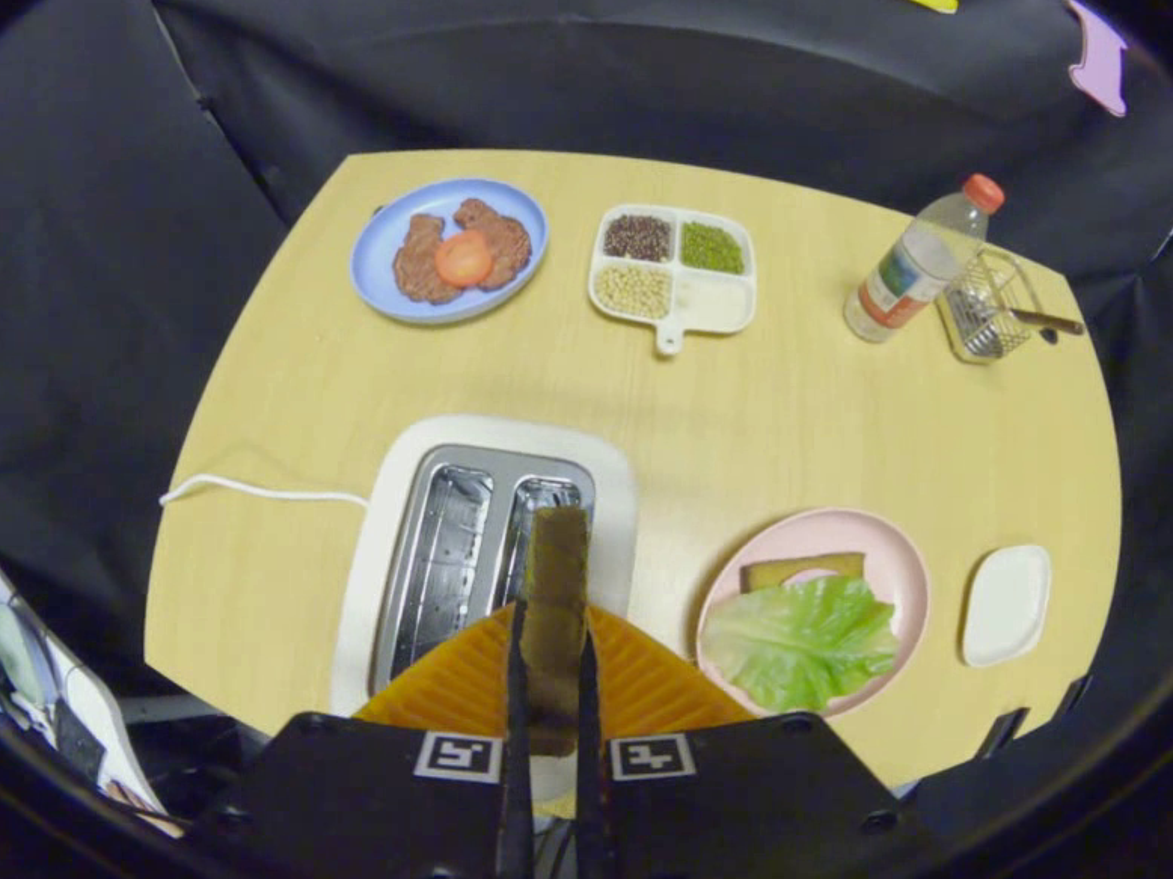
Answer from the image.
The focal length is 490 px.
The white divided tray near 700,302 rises 0.02 m from the table.
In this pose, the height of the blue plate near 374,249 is 0.03 m.
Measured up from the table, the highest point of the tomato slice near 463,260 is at 0.03 m.
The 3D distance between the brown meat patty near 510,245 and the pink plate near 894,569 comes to 0.49 m.
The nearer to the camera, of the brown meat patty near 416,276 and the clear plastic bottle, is the clear plastic bottle.
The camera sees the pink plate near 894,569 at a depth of 0.32 m.
